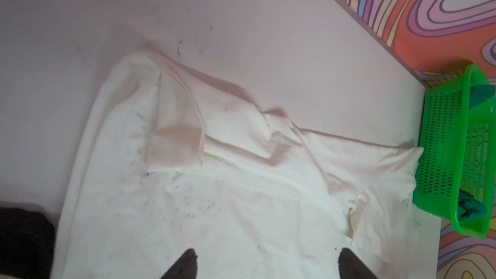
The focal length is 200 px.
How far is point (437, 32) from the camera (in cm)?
42.6
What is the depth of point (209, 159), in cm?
24.1
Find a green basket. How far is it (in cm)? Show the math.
Location: (460, 131)
Edge pixels: (450, 220), (468, 66)
Span in pixels = √((468 − 450)² + (220 − 66)²) = 155 px
Physical span ≈ 32.6 cm
Distance from the camera = focal length × physical span ÷ span in pixels = 200 × 32.6 ÷ 155 = 42.1 cm
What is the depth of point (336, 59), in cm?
36.0
